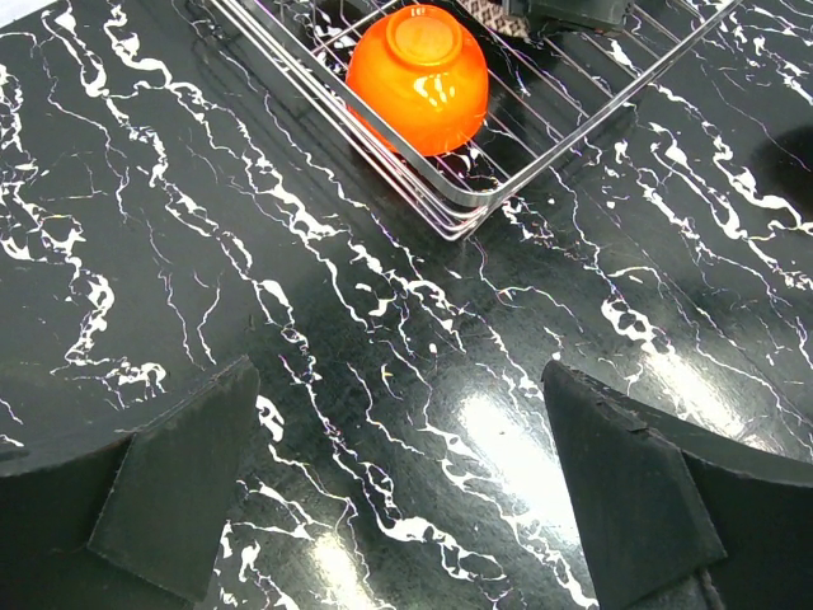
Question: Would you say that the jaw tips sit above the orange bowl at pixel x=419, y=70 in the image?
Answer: no

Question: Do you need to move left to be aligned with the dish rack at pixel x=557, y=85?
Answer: no

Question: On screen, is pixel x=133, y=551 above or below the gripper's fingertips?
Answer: below

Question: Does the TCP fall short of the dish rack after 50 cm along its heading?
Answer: no

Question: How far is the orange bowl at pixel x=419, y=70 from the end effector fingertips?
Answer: roughly 24.9 cm

